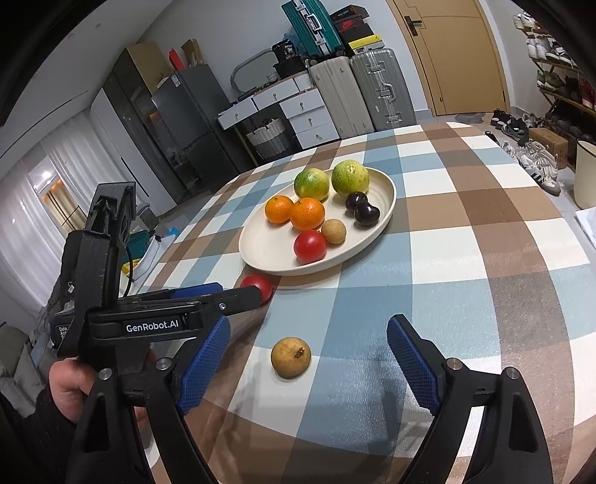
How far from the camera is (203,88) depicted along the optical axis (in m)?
1.786

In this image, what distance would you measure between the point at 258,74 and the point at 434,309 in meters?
2.682

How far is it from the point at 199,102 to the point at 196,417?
8.583 feet

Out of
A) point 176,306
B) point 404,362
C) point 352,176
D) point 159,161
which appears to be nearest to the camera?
point 404,362

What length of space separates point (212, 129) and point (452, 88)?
2.598m

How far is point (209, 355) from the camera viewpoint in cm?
8.7

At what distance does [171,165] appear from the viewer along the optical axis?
257.0 centimetres

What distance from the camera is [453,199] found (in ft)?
0.753

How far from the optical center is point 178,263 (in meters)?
0.414

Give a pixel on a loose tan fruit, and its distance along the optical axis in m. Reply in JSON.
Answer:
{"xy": [291, 357], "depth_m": 0.153}

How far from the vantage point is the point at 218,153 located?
2.206m

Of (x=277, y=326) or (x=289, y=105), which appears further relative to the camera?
(x=289, y=105)

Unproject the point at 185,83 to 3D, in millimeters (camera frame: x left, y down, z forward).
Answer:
(1285, -1811, 1594)

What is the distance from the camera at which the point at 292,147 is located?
216.1 cm

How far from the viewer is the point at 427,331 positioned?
0.148 meters

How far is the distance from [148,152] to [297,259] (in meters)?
3.491

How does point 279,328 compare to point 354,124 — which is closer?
point 279,328

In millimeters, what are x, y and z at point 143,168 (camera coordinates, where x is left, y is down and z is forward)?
(2524, -1354, 2617)
